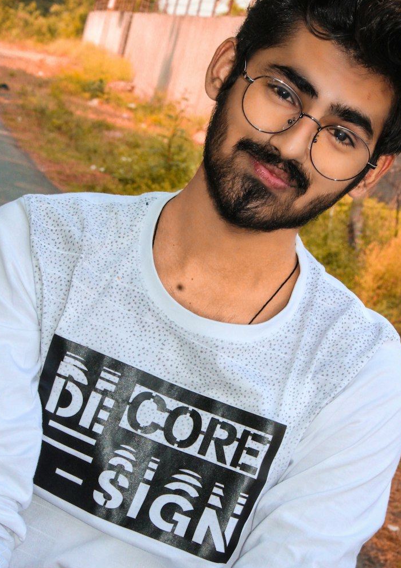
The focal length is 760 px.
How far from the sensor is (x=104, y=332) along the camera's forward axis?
1.65 m

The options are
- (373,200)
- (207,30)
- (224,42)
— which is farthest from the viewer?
(207,30)

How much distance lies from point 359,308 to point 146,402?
0.56 metres

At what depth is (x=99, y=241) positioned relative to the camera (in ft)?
5.68

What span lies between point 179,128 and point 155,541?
11638mm

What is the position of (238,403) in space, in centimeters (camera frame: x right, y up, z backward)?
(8, -26, -163)

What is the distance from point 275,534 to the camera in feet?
5.02

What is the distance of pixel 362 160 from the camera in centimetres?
189

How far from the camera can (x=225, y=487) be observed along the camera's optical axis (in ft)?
5.32

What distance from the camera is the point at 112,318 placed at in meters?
1.67

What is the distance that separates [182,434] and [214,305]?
310 millimetres

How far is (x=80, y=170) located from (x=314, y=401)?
8.28 meters

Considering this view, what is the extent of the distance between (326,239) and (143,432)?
7.34 meters

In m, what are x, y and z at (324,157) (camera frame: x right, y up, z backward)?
(0.30, 0.31, -1.83)

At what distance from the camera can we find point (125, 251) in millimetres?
1731

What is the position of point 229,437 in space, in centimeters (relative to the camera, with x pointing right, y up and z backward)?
(6, -33, -163)

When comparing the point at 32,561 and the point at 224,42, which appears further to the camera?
the point at 224,42

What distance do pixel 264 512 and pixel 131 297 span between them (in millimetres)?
543

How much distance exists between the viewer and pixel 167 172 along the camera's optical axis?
9.28m

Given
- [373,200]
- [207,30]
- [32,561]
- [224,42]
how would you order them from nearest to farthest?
[32,561] → [224,42] → [373,200] → [207,30]

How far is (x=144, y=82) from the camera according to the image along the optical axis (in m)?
22.8

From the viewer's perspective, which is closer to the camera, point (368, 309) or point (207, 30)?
point (368, 309)

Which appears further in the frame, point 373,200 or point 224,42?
point 373,200
